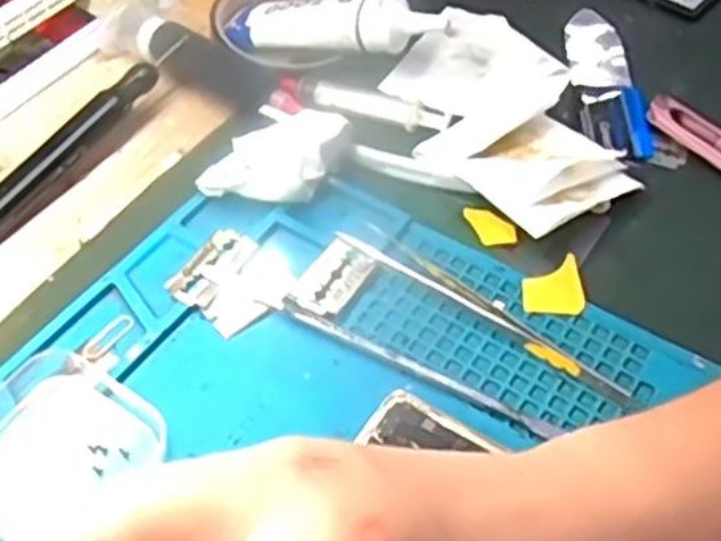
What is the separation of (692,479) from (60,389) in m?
0.219

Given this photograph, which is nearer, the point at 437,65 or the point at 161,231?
the point at 161,231

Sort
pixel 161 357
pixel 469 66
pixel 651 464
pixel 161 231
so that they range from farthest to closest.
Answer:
pixel 469 66
pixel 161 231
pixel 161 357
pixel 651 464

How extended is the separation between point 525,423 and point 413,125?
6.52 inches

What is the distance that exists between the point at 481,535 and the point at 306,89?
0.305 meters

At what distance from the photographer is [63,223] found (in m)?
0.379

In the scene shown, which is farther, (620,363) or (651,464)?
(620,363)

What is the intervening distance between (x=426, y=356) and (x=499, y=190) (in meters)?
0.090

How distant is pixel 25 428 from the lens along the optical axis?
30.2 cm

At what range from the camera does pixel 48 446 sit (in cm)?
29.9

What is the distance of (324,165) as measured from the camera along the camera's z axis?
1.279 ft

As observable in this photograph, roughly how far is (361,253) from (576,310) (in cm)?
9.1

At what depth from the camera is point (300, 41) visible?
0.448 meters

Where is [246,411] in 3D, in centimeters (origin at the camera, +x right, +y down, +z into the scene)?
(-4.3, 5.3, 31.9)

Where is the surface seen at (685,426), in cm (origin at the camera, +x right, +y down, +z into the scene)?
(8.1, 3.9, 22.1)

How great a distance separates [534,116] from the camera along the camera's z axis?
0.426 meters

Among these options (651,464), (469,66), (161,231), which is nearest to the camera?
(651,464)

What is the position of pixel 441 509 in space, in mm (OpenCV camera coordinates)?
(15, 46, 166)

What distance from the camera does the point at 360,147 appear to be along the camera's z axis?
1.319 feet

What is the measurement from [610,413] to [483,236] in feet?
0.318

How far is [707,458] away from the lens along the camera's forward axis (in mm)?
209

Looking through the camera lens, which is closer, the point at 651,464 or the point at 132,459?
the point at 651,464

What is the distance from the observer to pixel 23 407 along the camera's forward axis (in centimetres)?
30.7
